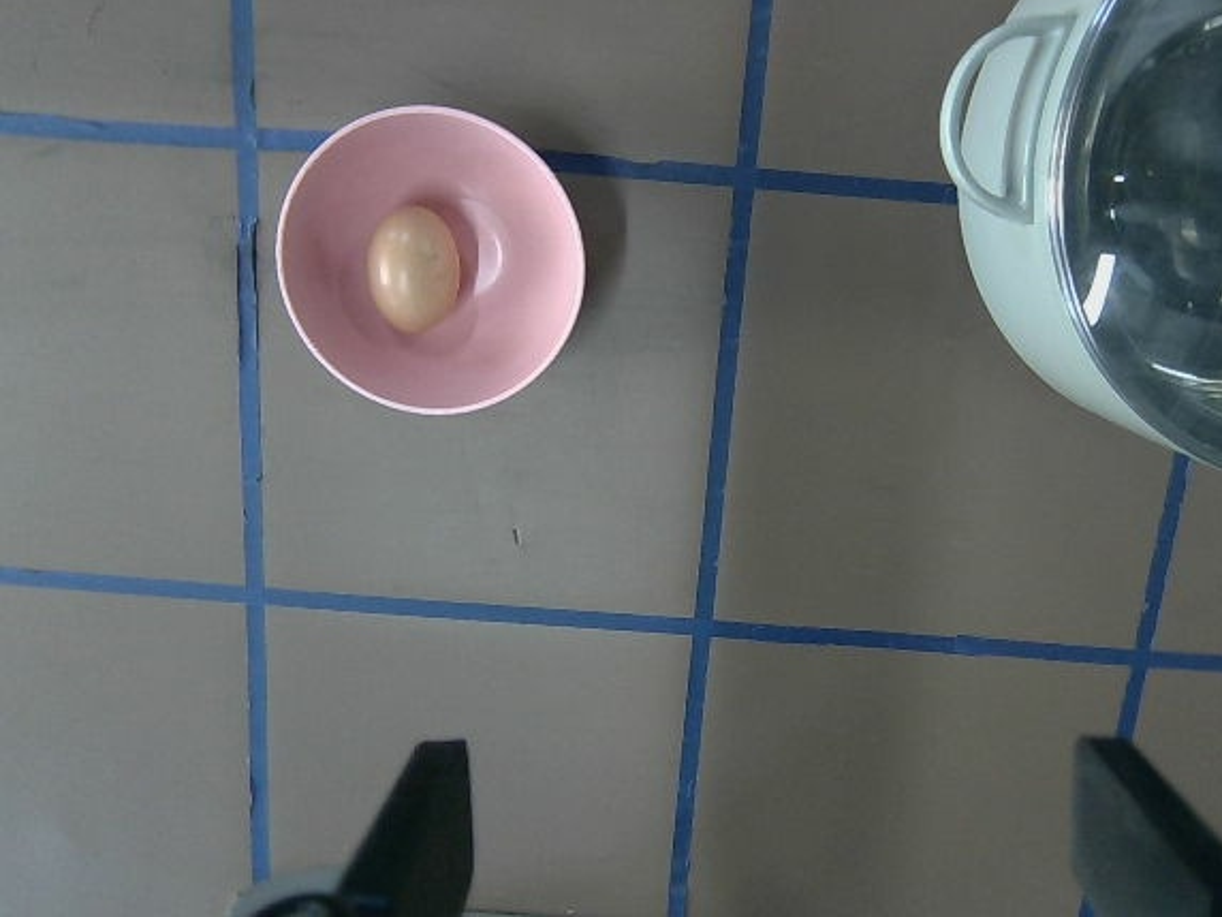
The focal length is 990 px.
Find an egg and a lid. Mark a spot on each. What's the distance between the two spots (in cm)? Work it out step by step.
Egg: at (411, 255), depth ≈ 45.2 cm
Lid: at (1208, 249), depth ≈ 42.8 cm
Offset in the image plane ≈ 35.2 cm
Depth offset = 45.2 − 42.8 = 2.4 cm
Straight-line distance = √(offset in the image plane² + depth offset²) = √(35.2² + 2.4²) = 35.3 cm
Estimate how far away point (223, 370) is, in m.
0.499
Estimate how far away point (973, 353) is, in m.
0.498
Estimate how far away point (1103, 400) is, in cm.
41.0
